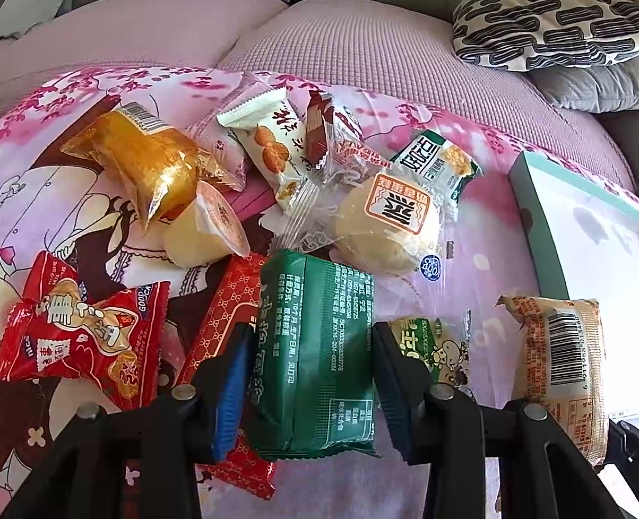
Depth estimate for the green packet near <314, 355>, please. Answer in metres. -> Approx. 0.105 metres.
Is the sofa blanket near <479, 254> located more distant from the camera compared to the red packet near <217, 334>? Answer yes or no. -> Yes.
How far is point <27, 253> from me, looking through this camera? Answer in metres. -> Approx. 0.144 metres.
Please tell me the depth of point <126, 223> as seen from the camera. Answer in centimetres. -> Approx. 17.5 centimetres.
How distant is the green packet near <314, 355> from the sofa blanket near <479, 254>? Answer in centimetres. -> Approx. 15.3 centimetres.
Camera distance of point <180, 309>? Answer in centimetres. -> Approx. 15.8 centimetres.
